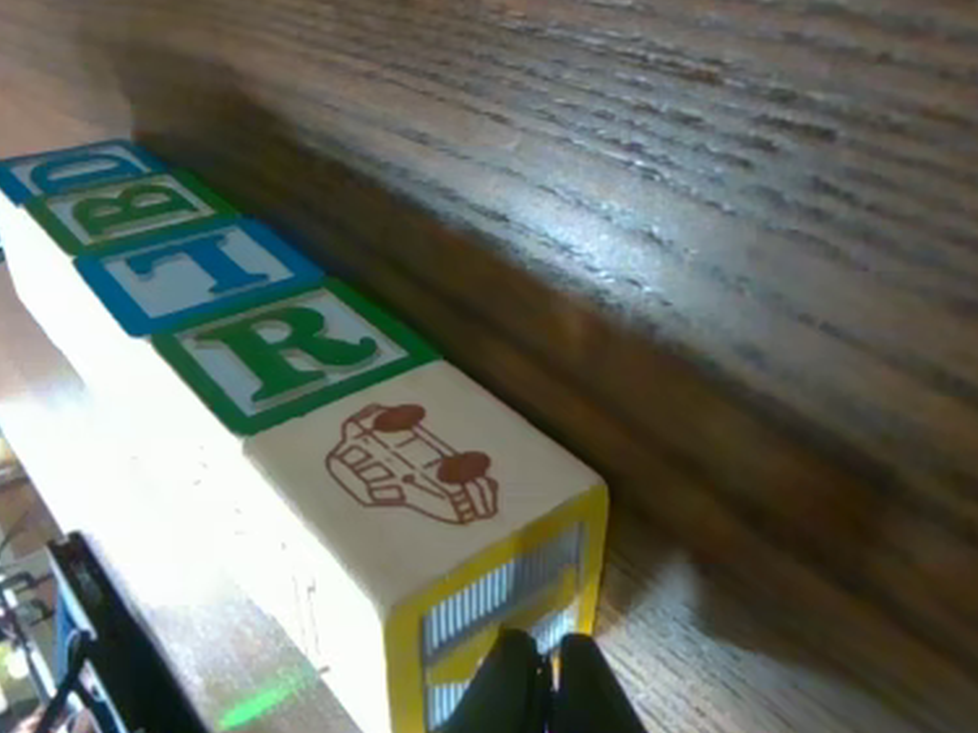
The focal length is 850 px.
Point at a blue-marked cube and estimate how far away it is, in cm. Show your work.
Location: (220, 264)
Edge pixels: (102, 299), (291, 250)
Size in pixels = √((291 − 102)² + (299 − 250)²) = 195 px
Actual size ≈ 2.9 cm
Depth = focal length × actual size / size in pixels = 850 × 2.9 / 195 = 12.6 cm
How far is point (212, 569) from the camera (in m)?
0.27
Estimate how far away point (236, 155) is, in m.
0.15
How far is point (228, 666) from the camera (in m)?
0.30
